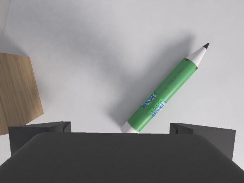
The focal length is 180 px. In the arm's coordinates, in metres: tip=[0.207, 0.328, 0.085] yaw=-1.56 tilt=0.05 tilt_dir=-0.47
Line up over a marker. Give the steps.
Marker: at (164, 92)
Where the gripper would land: (119, 119)
Offset right in the image ≈ 0.040 m
Offset up in the image ≈ 0.030 m
Image right, in the arm's axes = (cos(yaw), sin(yaw)) = (cos(-1.56), sin(-1.56)) = (0.011, -1.000)
Image up, in the arm's axes = (-sin(yaw), cos(yaw)) = (1.000, 0.011)
Move = offset right * image right + offset up * image up = 0.040 * (0.011, -1.000) + 0.030 * (1.000, 0.011) = (0.030, -0.040) m
New position = tip + move = (0.207, 0.328) + (0.030, -0.040) = (0.237, 0.288) m
Length of the move = sqrt(0.030^2 + (-0.040)^2) = 0.050 m
Lined up before the move (within 0.02 m)? 0.050 >= 0.02, so no
